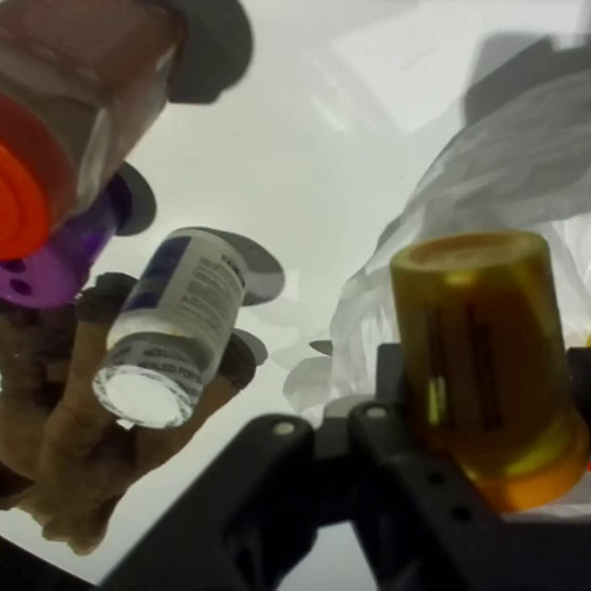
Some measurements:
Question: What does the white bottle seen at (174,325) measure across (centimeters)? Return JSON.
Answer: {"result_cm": 4.4}

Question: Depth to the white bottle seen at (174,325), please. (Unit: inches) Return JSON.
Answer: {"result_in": 9.6}

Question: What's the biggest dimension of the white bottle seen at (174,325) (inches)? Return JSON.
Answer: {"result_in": 3.5}

